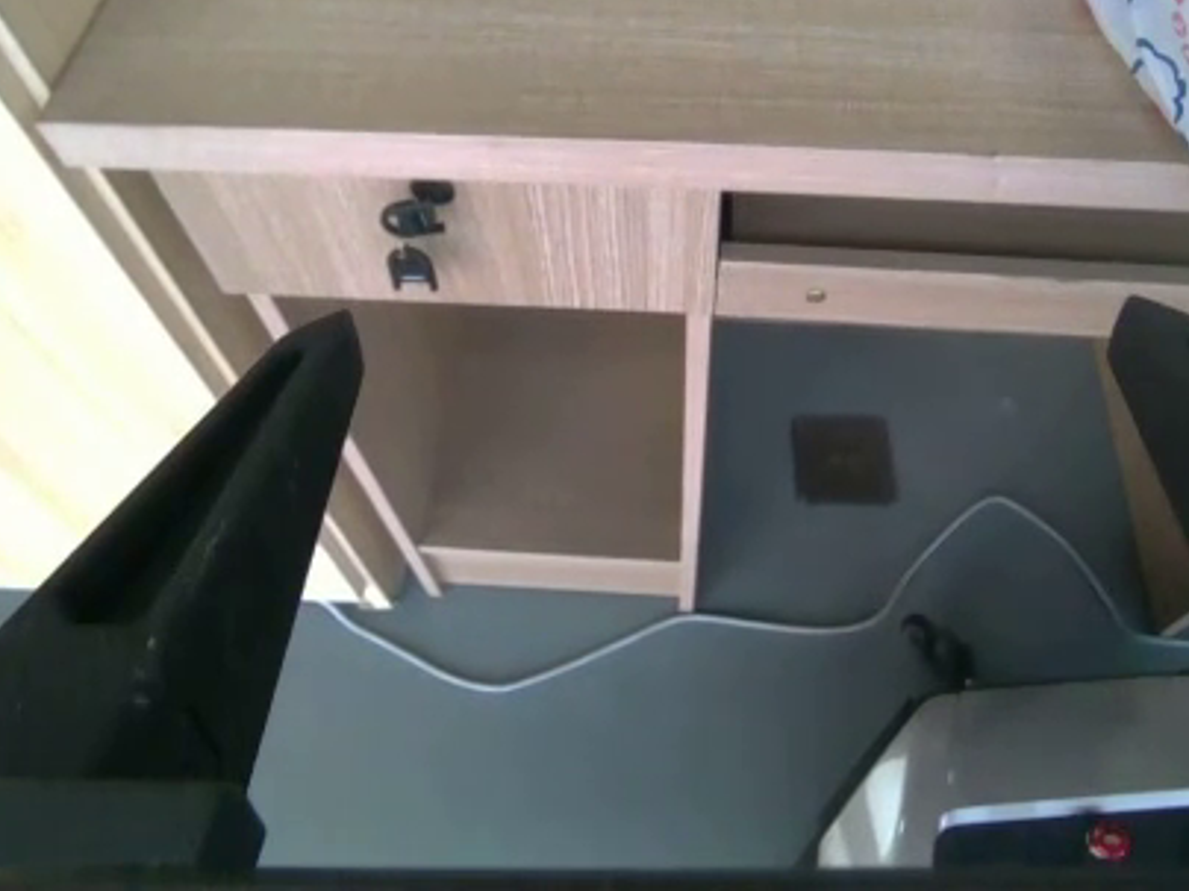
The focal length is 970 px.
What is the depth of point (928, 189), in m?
0.43
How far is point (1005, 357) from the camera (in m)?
1.19
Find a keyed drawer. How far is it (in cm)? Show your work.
Position in the image: (534, 245)
Opposite edges: (187, 229), (710, 253)
Span in the image = sqrt((710 - 187)^2 + (253 - 229)^2) = 524 px
Real span ≈ 27.7 cm
Distance = focal length * real span / span in the image = 970 * 27.7 / 524 = 51.3 cm
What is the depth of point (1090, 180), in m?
0.42
